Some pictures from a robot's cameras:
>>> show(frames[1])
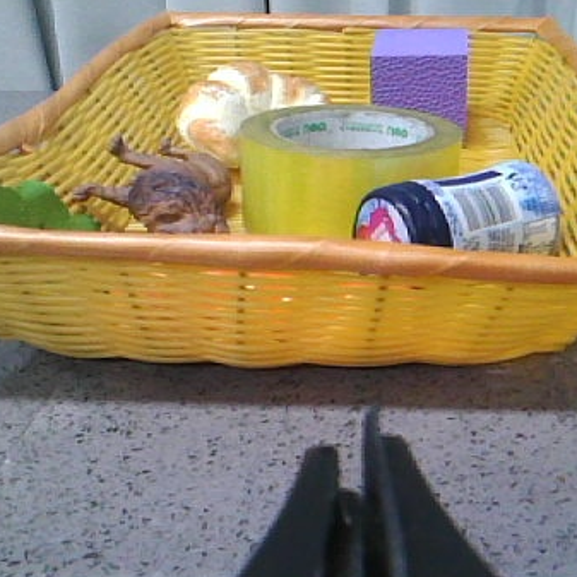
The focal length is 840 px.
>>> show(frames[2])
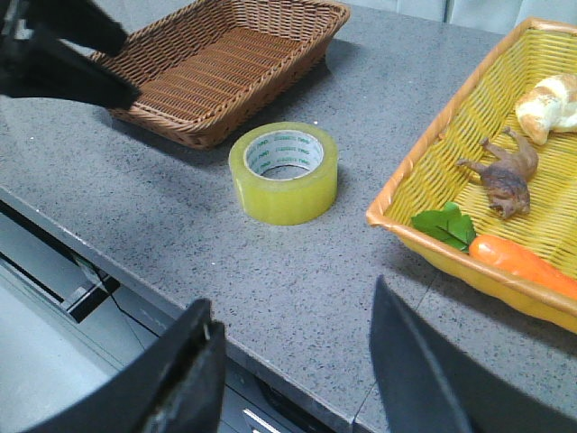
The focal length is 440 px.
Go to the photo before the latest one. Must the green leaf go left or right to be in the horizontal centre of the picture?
right
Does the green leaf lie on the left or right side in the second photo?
right
